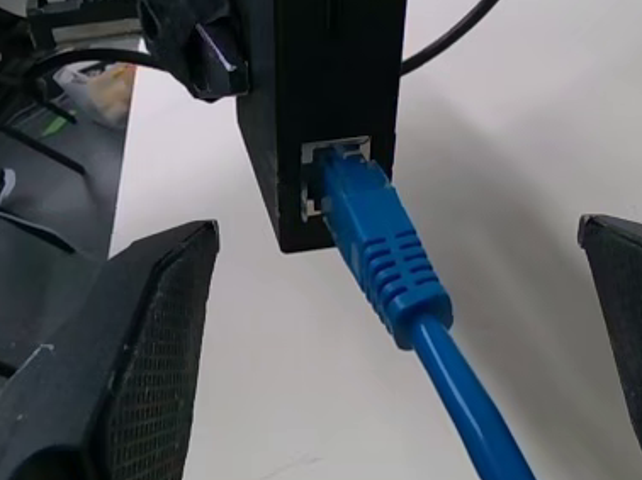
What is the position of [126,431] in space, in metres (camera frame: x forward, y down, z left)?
(0.065, 0.018, 0.018)

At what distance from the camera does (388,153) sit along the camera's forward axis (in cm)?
13.8

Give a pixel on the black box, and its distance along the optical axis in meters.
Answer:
[316, 46], 0.120 meters

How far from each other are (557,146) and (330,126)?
0.586 feet

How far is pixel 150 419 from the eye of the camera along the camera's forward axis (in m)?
0.071

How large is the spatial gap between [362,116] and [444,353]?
0.180 ft

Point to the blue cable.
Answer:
(435, 341)

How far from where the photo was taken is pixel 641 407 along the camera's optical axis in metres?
0.085

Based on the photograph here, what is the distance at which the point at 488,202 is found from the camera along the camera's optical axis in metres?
0.275

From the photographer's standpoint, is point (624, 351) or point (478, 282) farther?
point (478, 282)

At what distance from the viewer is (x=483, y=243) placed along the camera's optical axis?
0.856 feet

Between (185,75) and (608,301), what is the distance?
106 millimetres

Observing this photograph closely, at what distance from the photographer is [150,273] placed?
0.077 m

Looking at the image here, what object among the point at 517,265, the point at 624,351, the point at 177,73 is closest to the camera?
the point at 624,351

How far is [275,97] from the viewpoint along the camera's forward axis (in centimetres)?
12.6

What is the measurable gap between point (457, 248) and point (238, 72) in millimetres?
149

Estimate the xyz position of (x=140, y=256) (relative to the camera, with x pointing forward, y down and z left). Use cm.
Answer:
(8.2, 0.2, 2.2)

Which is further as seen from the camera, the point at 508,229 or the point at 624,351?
the point at 508,229

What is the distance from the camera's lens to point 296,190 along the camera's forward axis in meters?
0.140
